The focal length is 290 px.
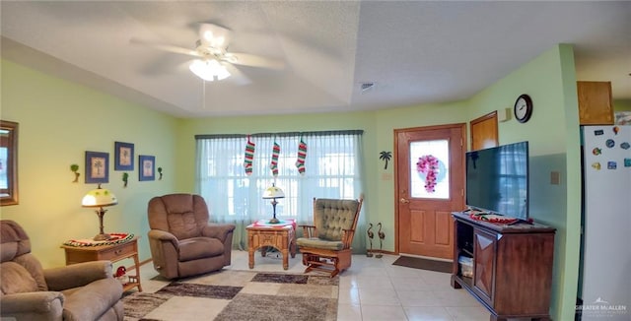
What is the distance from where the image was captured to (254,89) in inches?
160

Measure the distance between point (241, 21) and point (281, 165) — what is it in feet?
9.05

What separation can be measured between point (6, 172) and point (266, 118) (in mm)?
3187

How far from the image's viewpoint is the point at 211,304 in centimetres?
288

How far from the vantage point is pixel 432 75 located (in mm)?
3023

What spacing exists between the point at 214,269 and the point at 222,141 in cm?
220

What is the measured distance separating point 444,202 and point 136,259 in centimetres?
404

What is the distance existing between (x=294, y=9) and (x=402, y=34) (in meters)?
0.83

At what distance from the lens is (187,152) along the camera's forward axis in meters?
5.12

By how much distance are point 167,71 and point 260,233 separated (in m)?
2.34

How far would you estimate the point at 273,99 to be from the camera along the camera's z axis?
14.1 feet

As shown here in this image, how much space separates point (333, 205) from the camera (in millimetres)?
4156

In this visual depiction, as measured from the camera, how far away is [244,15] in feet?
7.71

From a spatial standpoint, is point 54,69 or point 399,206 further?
point 399,206

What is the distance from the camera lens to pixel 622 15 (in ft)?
6.43

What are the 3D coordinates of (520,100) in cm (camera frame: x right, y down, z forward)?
(202, -59, 283)

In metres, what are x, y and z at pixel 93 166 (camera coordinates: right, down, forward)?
(-2.61, 0.08, 3.37)

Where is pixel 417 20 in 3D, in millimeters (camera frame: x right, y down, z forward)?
(702, -966, 1977)

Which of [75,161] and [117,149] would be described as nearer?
[75,161]

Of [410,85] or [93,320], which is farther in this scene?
[410,85]

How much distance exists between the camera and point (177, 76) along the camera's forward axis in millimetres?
3523

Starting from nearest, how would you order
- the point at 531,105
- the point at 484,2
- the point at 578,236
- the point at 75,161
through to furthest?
the point at 484,2
the point at 578,236
the point at 531,105
the point at 75,161

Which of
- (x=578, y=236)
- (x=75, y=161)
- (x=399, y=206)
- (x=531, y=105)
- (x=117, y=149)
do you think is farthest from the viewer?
(x=399, y=206)
